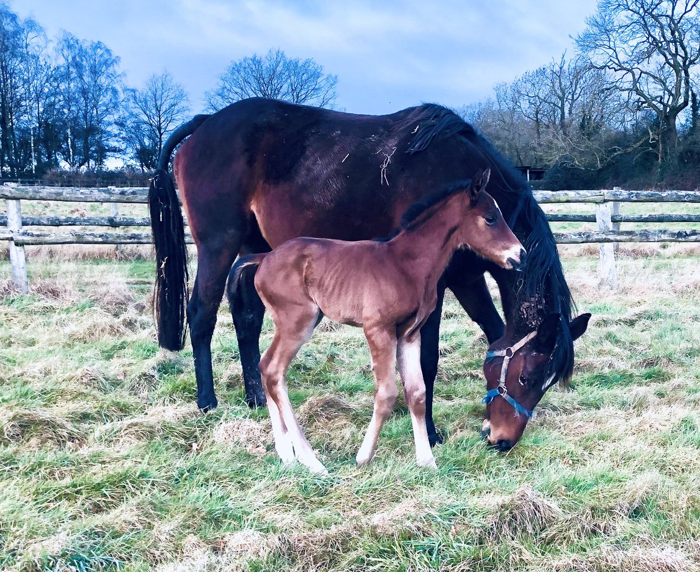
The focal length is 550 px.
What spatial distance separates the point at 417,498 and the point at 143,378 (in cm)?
249

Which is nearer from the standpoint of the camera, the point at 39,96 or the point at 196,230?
the point at 196,230

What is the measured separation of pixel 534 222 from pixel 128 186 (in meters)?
22.6

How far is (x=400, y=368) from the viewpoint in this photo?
314 cm

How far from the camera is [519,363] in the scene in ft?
10.6

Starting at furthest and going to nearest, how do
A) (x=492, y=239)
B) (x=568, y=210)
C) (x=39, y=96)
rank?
(x=39, y=96) → (x=568, y=210) → (x=492, y=239)

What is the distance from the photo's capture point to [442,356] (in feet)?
16.6

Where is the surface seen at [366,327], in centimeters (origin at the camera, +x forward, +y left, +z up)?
(292, -9, -22)

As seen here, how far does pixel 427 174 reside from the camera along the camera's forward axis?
355cm

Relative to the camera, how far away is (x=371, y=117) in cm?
396

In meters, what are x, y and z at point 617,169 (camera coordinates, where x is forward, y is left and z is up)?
(27.44, -13.27, 5.77)

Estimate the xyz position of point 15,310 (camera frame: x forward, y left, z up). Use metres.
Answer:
(5.99, 3.64, -0.26)

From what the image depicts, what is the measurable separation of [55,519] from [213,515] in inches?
24.9

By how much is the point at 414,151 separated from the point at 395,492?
2082 mm

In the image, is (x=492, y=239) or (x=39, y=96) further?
(x=39, y=96)

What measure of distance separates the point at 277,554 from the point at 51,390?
2310mm

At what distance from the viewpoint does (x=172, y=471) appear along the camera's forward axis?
274 centimetres

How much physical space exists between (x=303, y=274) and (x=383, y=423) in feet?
3.01

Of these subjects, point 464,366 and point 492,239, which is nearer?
point 492,239

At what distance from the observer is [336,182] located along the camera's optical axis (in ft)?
12.1

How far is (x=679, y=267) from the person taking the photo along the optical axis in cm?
928

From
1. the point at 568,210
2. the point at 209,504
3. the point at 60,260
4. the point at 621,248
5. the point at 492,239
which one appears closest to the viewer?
the point at 209,504

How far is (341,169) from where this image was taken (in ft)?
12.1
